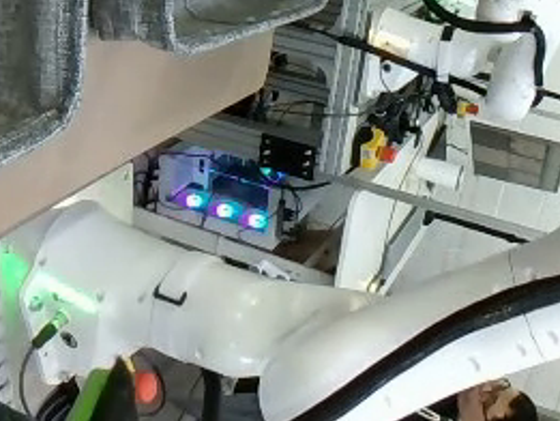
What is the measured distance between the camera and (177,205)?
259.7cm

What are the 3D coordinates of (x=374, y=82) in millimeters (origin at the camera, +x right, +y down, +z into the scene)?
(220, -298, 1795)

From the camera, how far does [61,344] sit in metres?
0.838

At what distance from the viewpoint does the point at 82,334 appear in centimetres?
82.1

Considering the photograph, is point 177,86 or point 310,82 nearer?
point 177,86

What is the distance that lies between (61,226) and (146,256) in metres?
0.101

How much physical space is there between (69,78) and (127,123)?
21.1 cm

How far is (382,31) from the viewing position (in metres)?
1.712

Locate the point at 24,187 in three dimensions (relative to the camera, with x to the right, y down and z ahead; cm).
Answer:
(-18.4, -1.6, 54.3)

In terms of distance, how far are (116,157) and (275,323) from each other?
0.743ft

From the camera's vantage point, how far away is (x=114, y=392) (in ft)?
0.436

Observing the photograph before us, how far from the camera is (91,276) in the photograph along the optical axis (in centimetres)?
79.0

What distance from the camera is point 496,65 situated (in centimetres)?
159.9

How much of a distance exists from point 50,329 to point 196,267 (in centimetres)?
17.8

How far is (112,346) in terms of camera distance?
0.816m

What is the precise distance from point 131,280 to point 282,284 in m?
0.153

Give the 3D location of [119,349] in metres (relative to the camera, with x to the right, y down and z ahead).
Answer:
(-0.173, 0.148, 0.818)

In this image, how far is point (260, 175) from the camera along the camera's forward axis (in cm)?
239.8

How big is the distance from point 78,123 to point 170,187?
2.010 m
